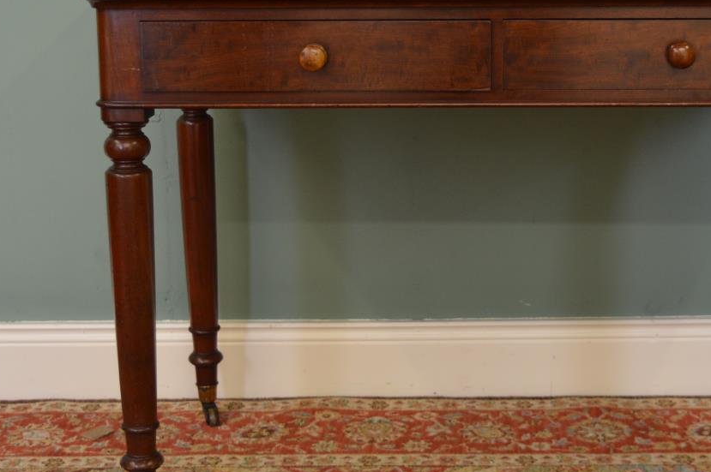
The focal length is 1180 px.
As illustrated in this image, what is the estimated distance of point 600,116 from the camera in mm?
2609

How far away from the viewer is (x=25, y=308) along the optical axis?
2801mm

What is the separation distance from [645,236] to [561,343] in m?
0.31

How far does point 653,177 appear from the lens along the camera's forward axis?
2.62 meters

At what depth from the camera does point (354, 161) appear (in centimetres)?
267

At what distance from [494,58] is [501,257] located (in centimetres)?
84

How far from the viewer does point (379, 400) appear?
273 cm

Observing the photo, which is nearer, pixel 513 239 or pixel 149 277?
pixel 149 277

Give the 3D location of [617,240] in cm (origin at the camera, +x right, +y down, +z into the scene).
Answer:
(60, 1, 266)

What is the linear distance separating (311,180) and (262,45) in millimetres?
746

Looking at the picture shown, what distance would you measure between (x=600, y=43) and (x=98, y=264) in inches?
53.8

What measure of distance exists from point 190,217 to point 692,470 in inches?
45.4

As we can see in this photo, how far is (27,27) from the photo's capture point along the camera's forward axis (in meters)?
2.65

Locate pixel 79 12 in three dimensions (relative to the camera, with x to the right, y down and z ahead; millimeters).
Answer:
(-606, -493, 2633)

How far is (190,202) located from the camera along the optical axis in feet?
8.27

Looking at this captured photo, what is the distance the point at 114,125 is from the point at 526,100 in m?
0.69

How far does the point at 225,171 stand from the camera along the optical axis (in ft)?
8.83

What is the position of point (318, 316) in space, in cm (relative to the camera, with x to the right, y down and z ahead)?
(-8, 18, 275)

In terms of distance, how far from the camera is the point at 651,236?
266 cm

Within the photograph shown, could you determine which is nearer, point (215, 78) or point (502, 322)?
point (215, 78)

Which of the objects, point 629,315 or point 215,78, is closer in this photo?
point 215,78
